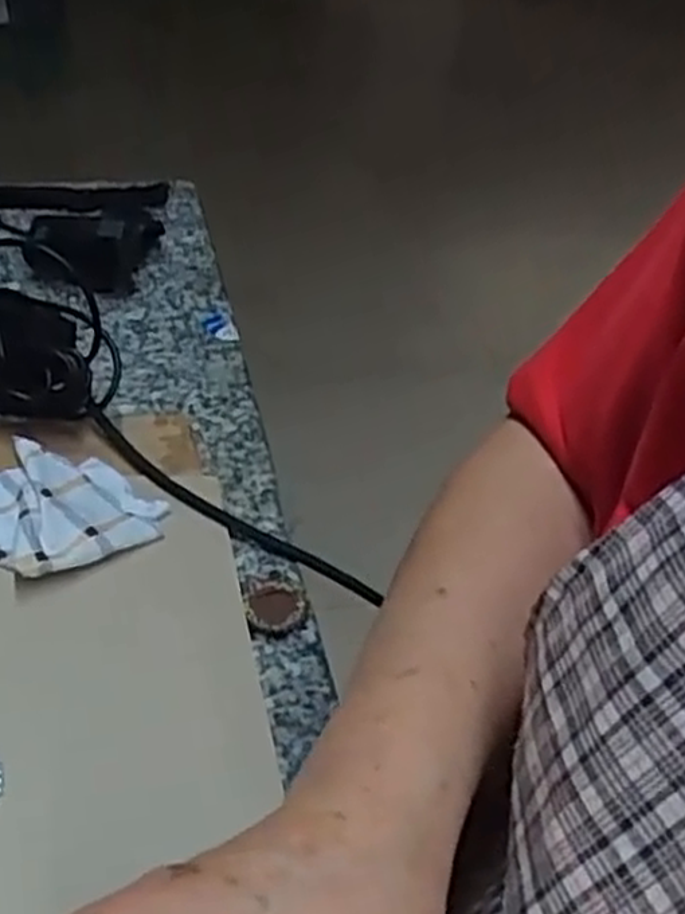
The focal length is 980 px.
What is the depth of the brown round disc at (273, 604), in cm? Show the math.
Endpoints: (245, 606), (309, 606)
Real size ~ 2.6 cm
Size in pixels = 309 - 245 = 64 px
Depth = focal length * real size / size in pixels = 980 * 2.6 / 64 = 39.8 cm
